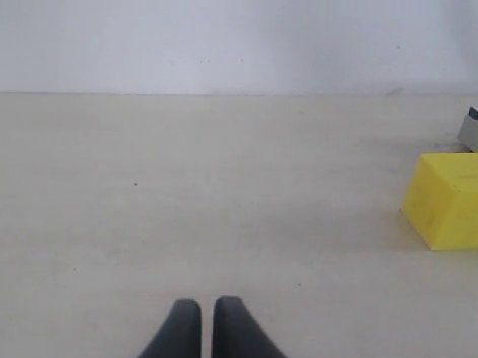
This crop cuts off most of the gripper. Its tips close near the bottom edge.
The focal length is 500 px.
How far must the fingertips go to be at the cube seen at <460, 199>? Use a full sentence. Measured from the fingertips, the cube seen at <460, 199> is 33.7 centimetres away.
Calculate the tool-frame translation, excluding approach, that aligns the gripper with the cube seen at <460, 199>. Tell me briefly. Move 19.4 centimetres to the right and 5.1 centimetres down.
